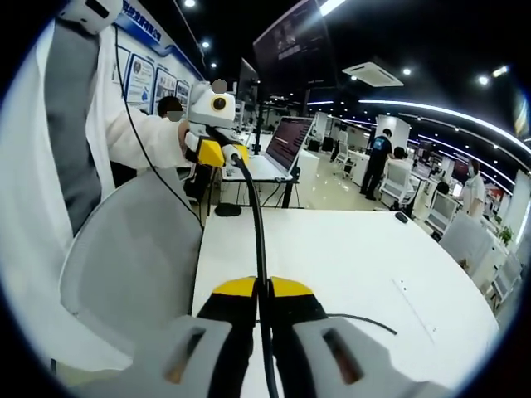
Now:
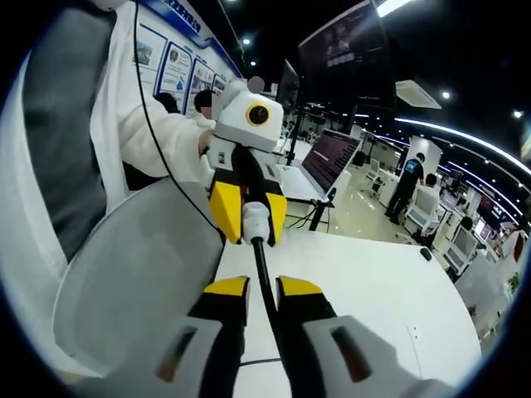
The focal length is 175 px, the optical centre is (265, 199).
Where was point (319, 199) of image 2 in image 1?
[283, 177]
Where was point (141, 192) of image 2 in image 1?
[127, 184]
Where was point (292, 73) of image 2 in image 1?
[250, 70]
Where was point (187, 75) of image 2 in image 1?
[150, 85]
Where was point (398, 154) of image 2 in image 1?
[367, 135]
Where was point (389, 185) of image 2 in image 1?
[360, 164]
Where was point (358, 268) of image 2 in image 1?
[332, 235]
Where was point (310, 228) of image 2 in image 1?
[282, 207]
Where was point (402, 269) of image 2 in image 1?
[378, 232]
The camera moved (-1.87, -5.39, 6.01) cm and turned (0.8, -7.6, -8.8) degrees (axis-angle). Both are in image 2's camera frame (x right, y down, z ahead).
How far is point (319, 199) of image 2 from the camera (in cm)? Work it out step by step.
Match in image 1: (283, 177)
Lens distortion: small
With the camera's turn undone = (283, 177) rotated by (-0.8, 7.6, 8.8) degrees = (310, 184)
Parallax in y = 184 - 199 = -15 px
Pixels from centre = 184 - 199 = -15 px
Depth = (focal length * move down - pixels from centre * move ahead) / parallax = (175 * (-5.39) - (-15) * 6.01) / (-15) = (-943.25 - (-90.15)) / (-15) = -853.1 / (-15) = 56.9 cm
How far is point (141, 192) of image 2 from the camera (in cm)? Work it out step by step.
Match in image 1: (127, 184)
Lens distortion: too large to triangulate
Depth ~ 24.3 cm
